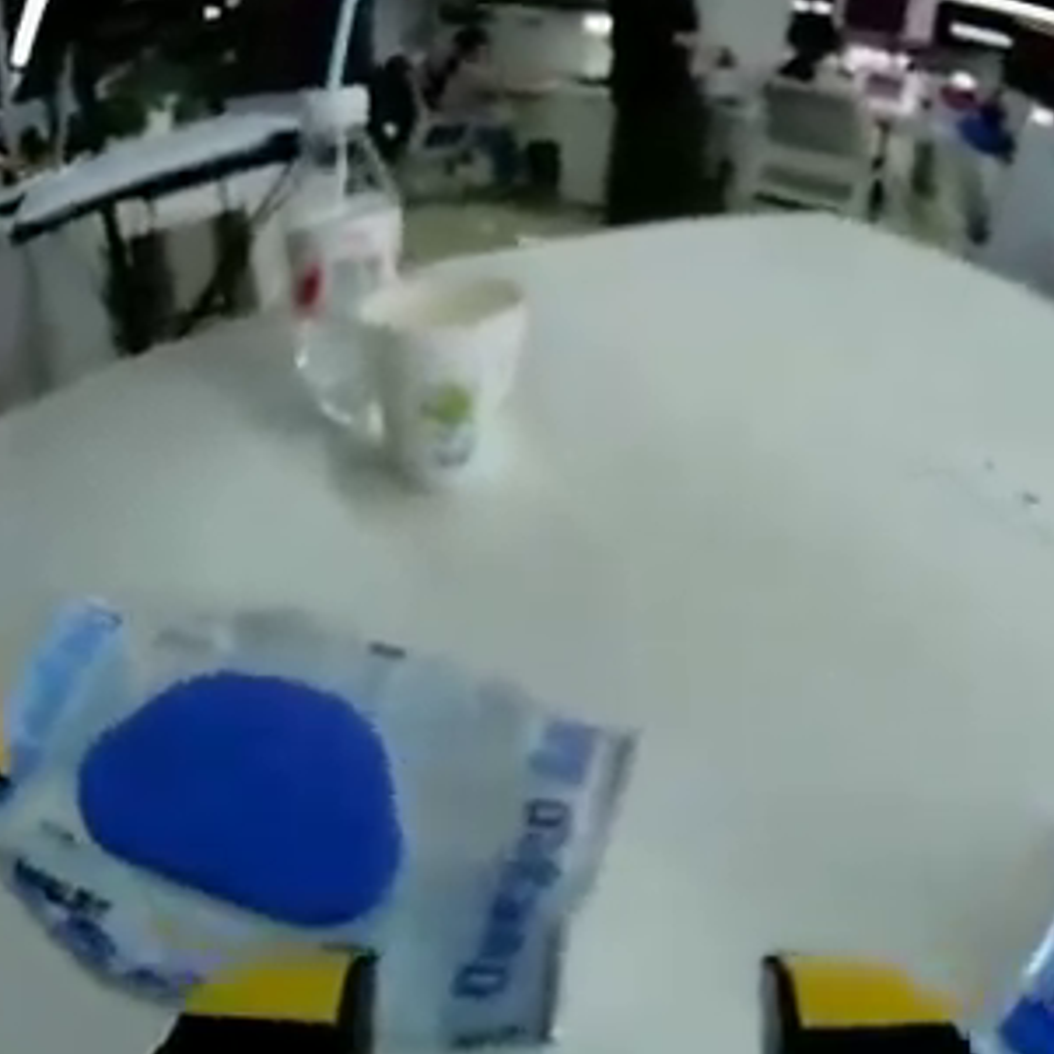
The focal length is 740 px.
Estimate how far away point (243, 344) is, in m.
0.468
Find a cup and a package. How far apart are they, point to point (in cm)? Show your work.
Cup: at (446, 330), depth ≈ 26.7 cm
Package: at (509, 786), depth ≈ 21.4 cm
Offset in the image plane ≈ 16.3 cm
Depth offset = 26.7 - 21.4 = 5.3 cm
Total distance = √(offset in the image plane² + depth offset²) = √(16.3² + 5.3²) = 17.1 cm
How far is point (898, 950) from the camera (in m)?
0.175
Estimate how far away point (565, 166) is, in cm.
375.8
